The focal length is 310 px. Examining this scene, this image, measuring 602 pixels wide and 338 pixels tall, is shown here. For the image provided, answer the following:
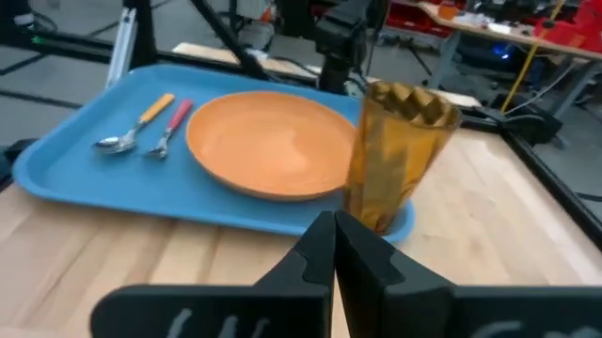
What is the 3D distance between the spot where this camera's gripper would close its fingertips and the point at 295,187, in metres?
0.265

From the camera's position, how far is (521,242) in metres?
0.373

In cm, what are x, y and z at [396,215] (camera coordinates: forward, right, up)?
(32.2, 9.9, -4.8)

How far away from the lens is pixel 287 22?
11.369ft

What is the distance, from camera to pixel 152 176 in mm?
356

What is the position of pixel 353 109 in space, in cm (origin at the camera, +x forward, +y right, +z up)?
(55.5, 9.2, 11.1)

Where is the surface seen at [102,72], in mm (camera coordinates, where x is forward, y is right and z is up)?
(2140, -1419, 692)

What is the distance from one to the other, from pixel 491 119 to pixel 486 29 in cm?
173.4

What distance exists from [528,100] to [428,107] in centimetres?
288.8

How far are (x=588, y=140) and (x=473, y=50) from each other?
122.1cm

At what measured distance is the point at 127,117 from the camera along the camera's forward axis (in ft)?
1.428

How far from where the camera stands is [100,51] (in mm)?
563

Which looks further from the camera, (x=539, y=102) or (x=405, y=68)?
(x=405, y=68)

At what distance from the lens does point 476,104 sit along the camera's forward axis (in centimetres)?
67.7

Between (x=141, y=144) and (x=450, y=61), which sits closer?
(x=141, y=144)

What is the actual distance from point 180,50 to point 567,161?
2717 millimetres

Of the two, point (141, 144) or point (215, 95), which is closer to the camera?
point (141, 144)

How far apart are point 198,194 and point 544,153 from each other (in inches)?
106.43

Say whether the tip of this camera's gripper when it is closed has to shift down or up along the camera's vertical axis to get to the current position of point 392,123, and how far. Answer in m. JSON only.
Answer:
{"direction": "up", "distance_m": 0.056}

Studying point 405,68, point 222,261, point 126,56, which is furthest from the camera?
point 405,68

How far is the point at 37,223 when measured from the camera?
0.285 metres

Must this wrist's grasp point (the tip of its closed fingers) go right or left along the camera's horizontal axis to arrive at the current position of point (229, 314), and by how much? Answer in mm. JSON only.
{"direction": "left", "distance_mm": 19}

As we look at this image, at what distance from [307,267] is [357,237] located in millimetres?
22

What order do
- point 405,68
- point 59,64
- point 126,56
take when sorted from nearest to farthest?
point 126,56, point 59,64, point 405,68

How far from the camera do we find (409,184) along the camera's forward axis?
0.282 m

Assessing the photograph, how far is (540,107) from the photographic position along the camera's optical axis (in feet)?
8.159

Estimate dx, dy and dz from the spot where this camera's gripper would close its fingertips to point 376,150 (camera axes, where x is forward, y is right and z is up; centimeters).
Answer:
(15.9, 5.5, 3.6)
